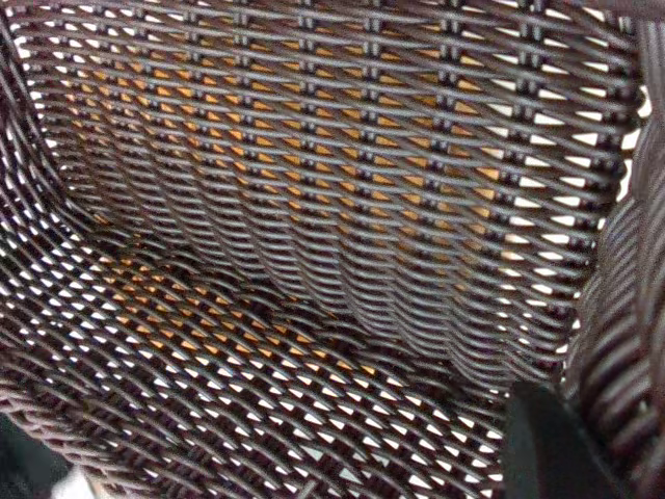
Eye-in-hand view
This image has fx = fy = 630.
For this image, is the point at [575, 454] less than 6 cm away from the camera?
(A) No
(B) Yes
A
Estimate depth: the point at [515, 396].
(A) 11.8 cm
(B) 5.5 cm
A
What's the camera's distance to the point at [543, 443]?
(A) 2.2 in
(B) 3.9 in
B
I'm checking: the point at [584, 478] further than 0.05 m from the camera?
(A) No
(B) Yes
B
